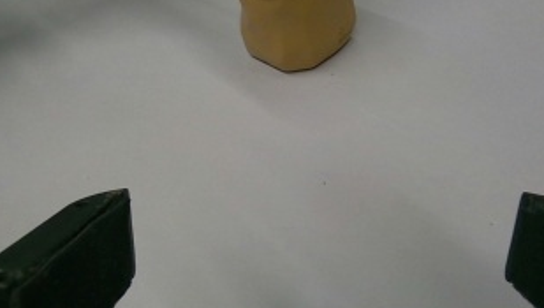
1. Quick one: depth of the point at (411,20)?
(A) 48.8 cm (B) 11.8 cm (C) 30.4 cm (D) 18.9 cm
(C) 30.4 cm
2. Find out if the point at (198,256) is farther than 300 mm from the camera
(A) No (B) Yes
(A) No
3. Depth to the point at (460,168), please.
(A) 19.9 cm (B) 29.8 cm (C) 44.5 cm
(A) 19.9 cm
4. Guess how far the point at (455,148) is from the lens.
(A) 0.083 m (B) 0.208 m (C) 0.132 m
(B) 0.208 m
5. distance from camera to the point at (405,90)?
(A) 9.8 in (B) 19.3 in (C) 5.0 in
(A) 9.8 in
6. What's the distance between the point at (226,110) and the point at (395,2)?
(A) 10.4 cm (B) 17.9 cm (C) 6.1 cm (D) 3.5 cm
(B) 17.9 cm
